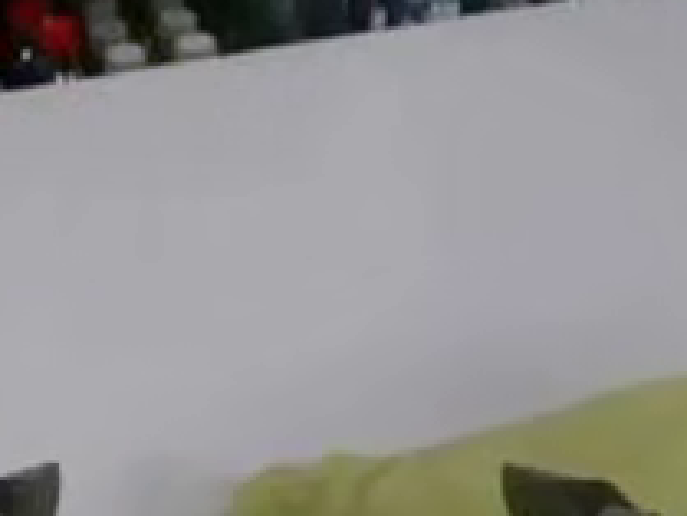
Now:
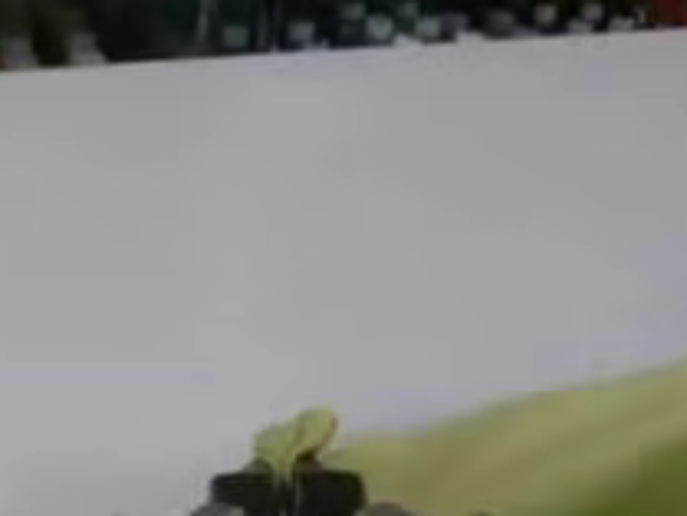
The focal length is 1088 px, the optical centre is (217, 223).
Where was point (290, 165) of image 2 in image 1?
[438, 172]
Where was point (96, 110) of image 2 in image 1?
[212, 118]
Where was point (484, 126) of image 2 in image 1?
[651, 102]
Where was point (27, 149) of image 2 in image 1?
[142, 175]
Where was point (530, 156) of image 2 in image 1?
out of view
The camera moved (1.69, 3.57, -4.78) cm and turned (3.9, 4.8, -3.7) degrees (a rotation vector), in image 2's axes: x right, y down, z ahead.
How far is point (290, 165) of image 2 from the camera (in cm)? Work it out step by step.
Match in image 1: (438, 172)
Lens distortion: small
Without the rotation = (438, 172) rotated by (-3.9, -4.8, 3.7) degrees = (345, 258)
Shift in y = 258 - 165 = 93 px
Pixels from centre = 258 - 223 = 35 px
Depth = (focal length * move down - pixels from centre * move ahead) / shift = (1088 * 3.57 - 35 * (-4.78)) / 93 = (3884.16 - (-167.3)) / 93 = 4051.46 / 93 = 43.6 cm
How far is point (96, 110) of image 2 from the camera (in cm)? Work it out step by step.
Match in image 1: (212, 118)
Lens distortion: small
Without the rotation = (212, 118) rotated by (-3.9, -4.8, 3.7) degrees = (125, 189)
Shift in y = 189 - 110 = 79 px
Pixels from centre = 189 - 223 = -34 px
Depth = (focal length * move down - pixels from centre * move ahead) / shift = (1088 * 3.57 - (-34) * (-4.78)) / 79 = (3884.16 - 162.52) / 79 = 3721.64 / 79 = 47.1 cm
